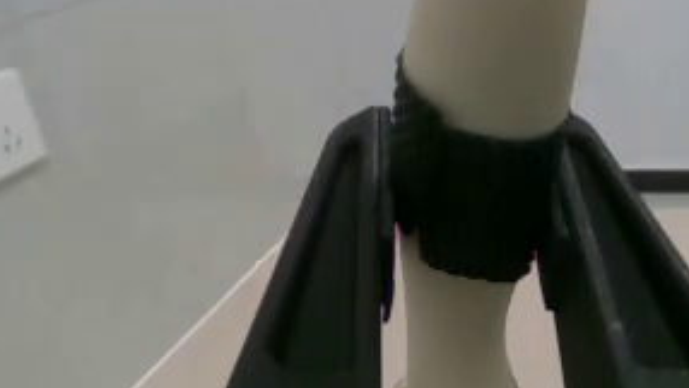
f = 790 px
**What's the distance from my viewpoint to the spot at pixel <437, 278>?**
The camera is 112 millimetres from the spot at pixel <437, 278>.

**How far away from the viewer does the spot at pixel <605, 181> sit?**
Roughly 97 millimetres.

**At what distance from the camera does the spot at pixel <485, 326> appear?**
119 millimetres or so.

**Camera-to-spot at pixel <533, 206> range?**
The camera is 103 millimetres from the spot at pixel <533, 206>.

